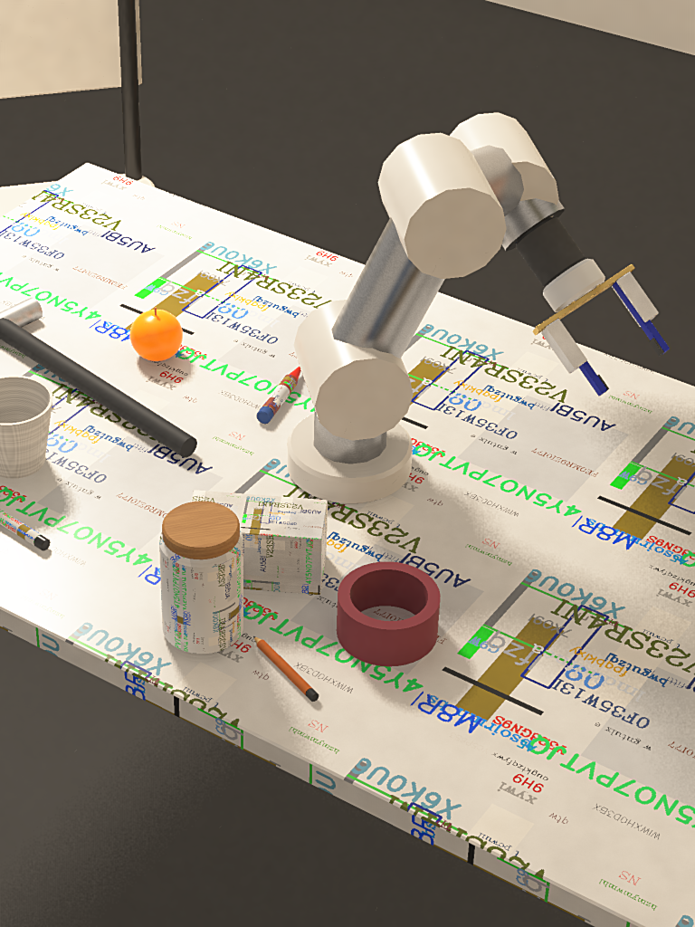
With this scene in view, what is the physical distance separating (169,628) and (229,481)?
0.881 ft

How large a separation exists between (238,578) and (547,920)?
1.042 m

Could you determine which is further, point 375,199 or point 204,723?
point 375,199

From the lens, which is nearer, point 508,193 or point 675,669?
point 675,669

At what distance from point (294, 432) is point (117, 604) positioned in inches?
11.85

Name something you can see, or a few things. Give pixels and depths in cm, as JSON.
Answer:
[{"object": "jar", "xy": [202, 577], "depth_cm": 188.8}, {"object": "pen", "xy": [287, 670], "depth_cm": 192.9}]

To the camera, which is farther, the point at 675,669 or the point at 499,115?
the point at 499,115

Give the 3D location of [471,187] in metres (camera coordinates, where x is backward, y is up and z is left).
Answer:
(-1.950, 0.266, -0.120)

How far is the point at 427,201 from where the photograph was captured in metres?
1.946

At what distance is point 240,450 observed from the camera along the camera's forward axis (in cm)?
221.5

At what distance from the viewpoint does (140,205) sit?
262.4cm

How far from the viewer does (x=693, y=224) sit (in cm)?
422.1

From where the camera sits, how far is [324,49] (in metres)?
4.819

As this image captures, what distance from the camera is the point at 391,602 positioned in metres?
2.015

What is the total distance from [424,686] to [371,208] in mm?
2423

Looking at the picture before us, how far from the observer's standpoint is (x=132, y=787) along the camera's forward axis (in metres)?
2.918

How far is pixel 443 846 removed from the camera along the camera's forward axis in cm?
180.0

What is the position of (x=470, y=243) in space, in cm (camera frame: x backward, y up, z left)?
(-198.6, 21.6, -12.0)
